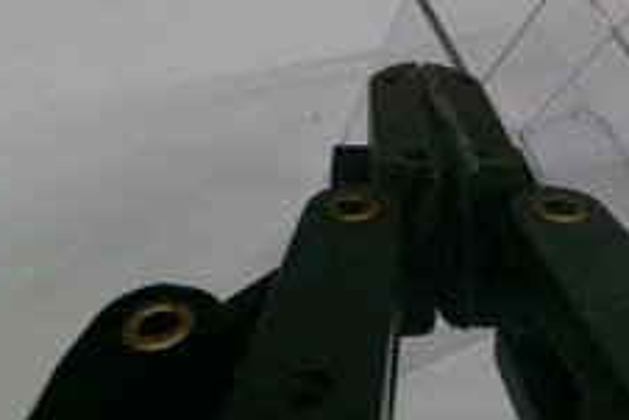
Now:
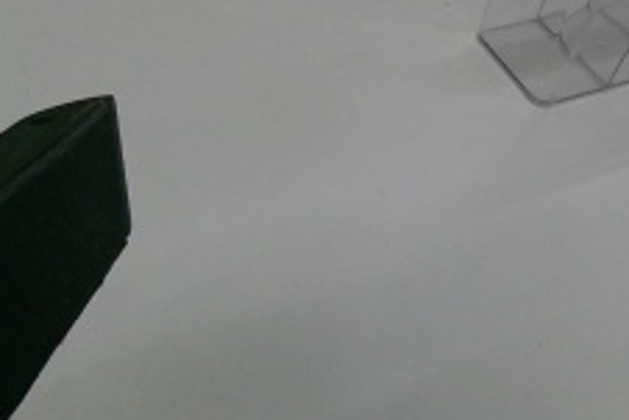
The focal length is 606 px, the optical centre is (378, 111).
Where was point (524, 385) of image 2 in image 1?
out of view
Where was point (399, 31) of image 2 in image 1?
[223, 179]
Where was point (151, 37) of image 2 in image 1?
out of view
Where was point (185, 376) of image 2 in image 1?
out of view
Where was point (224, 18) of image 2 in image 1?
out of view
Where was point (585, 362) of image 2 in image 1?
out of view
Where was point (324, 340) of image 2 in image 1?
out of view
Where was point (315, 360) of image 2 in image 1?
out of view
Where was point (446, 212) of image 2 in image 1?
out of view
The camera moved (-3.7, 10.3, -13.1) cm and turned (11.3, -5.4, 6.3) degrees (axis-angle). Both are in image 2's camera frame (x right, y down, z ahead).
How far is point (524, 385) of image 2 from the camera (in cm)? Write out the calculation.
Same point in image 1: out of view, so can't triangulate
Estimated depth ≈ 19.4 cm
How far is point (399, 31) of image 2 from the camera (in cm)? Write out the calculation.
Same point in image 1: (223, 179)
Lens distortion: small
Without the rotation = (223, 179) rotated by (-11.3, 5.4, -6.3) degrees = (292, 316)
Disparity in y = 316 − 31 = 285 px
Pixels from centre = 316 − 111 = 205 px
Depth = (focal length × move down − pixels from centre × move ahead) ÷ disparity = (606 × 10.3 − 205 × (-13.1)) ÷ 285 = (6241.8 − (-2685.5)) ÷ 285 = 8927.3 ÷ 285 = 31.3 cm
